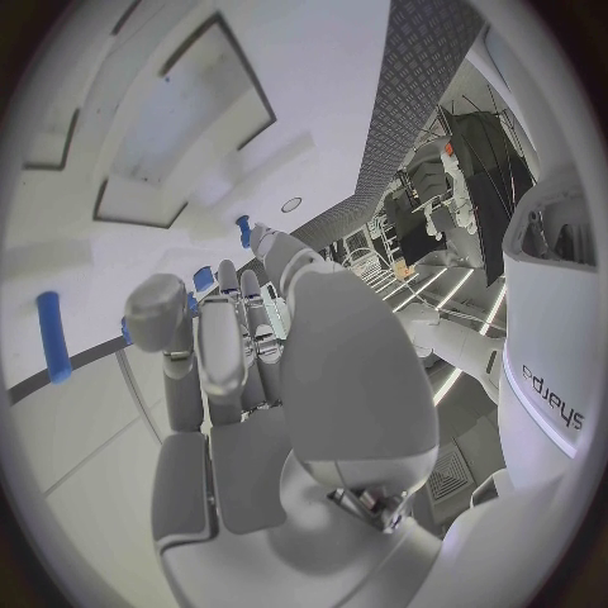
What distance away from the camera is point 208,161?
0.06m

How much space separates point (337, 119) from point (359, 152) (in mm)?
59

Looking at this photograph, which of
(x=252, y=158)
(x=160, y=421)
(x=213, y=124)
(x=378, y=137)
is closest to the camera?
(x=213, y=124)

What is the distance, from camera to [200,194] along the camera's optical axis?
79 mm

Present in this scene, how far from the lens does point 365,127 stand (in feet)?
0.33

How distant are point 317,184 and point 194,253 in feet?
0.43

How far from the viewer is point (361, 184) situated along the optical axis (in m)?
0.21

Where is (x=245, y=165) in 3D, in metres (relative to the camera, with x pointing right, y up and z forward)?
(-0.029, 0.061, 0.080)

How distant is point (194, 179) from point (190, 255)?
8.7cm

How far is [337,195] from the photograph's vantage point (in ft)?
0.67

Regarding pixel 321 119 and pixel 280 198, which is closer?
pixel 321 119

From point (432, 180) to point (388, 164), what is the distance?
1.50 metres

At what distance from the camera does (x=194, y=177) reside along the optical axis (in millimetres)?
66

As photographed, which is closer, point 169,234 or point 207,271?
point 169,234

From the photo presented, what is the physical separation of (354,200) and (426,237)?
2632 mm

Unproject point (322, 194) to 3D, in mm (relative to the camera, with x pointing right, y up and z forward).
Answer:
(28, 100, 180)

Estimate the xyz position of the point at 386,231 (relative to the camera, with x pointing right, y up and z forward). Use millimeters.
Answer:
(1636, 1065, 2795)

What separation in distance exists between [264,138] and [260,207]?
66mm

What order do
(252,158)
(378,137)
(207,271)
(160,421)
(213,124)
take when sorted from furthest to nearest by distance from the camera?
(160,421), (207,271), (378,137), (252,158), (213,124)

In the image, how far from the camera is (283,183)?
12.1cm

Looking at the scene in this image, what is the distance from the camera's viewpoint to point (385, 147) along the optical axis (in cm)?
13.9

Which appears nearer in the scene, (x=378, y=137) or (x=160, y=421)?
(x=378, y=137)

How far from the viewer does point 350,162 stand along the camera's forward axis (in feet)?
0.47
